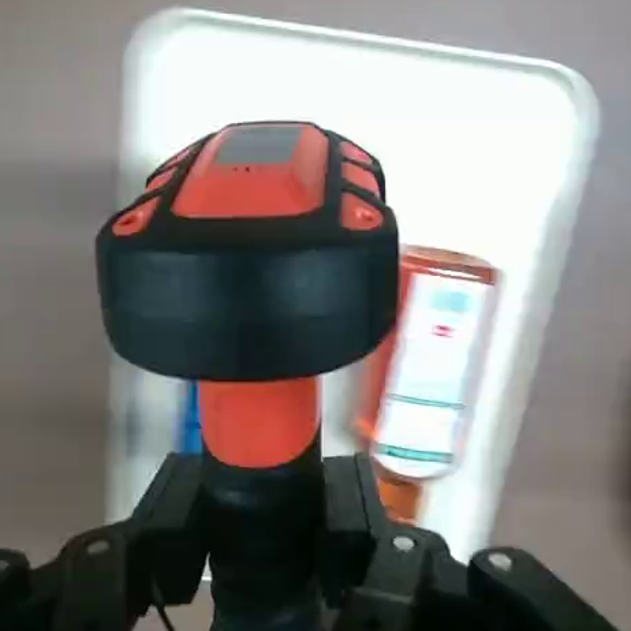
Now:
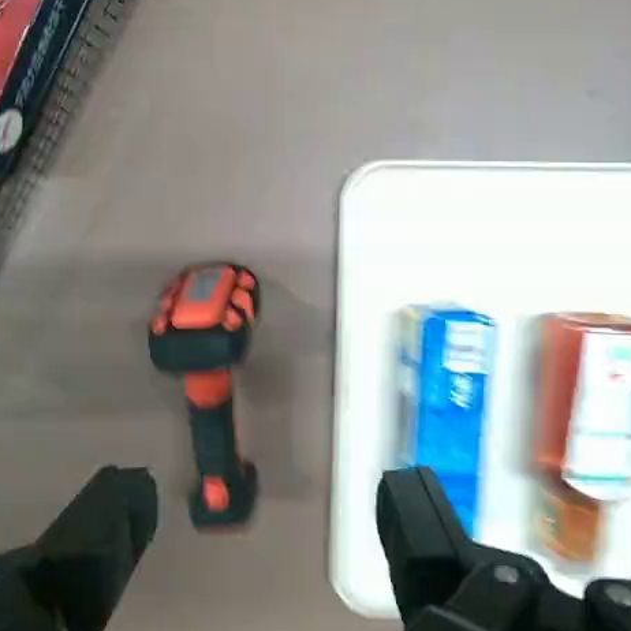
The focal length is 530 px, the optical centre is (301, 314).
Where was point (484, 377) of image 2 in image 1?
hidden
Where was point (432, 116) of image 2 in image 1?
out of view
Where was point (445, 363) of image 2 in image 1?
hidden
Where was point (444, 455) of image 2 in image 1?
hidden
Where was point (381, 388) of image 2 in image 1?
hidden
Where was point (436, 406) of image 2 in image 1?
hidden
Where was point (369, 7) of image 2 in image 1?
out of view
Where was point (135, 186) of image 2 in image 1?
out of view
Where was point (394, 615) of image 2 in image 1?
hidden
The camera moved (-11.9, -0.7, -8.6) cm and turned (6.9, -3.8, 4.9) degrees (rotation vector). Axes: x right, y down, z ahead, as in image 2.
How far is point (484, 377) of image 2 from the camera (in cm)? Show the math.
In image 1: hidden, so can't triangulate
Depth by eye ≈ 37.2 cm
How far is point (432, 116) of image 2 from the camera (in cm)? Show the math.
In image 1: out of view, so can't triangulate
Depth by eye ≈ 40.0 cm
